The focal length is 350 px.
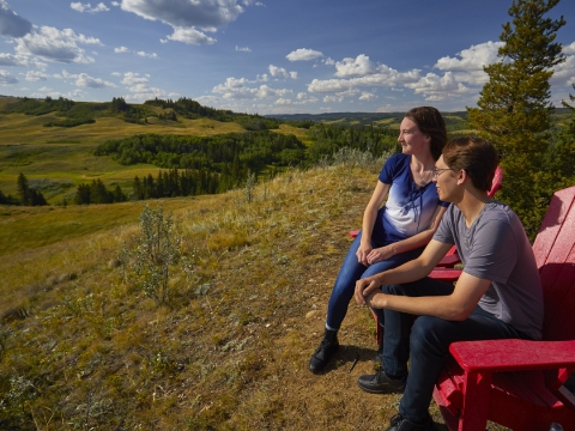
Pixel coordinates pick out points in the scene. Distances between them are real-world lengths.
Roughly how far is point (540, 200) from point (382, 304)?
8116 mm

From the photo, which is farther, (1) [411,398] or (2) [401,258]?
(2) [401,258]

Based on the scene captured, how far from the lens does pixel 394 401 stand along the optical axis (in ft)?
8.54

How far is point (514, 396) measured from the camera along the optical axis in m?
1.60

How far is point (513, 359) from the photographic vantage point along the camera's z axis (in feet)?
4.67

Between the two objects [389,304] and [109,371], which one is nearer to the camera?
[389,304]

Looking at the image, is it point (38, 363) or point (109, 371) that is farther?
point (38, 363)

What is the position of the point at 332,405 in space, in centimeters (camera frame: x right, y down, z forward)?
(36, 148, 274)

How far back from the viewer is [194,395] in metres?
3.41

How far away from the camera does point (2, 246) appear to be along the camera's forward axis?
154 ft

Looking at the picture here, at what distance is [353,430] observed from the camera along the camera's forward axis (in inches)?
97.7

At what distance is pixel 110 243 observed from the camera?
44.6 feet

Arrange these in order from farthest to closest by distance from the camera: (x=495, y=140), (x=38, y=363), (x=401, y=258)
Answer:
(x=495, y=140) > (x=38, y=363) > (x=401, y=258)

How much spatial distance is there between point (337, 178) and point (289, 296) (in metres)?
5.77

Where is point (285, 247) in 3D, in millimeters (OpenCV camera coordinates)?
(-12, 548, 6116)

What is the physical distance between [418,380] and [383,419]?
81 cm

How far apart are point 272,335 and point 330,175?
7.12 meters

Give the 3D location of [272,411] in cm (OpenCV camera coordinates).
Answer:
(-11, 159, 288)

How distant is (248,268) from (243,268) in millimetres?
102

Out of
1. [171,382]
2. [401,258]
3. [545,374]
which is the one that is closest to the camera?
[545,374]

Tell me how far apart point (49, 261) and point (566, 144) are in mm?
25179

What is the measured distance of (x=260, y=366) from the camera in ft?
11.3

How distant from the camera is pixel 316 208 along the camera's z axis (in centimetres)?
770
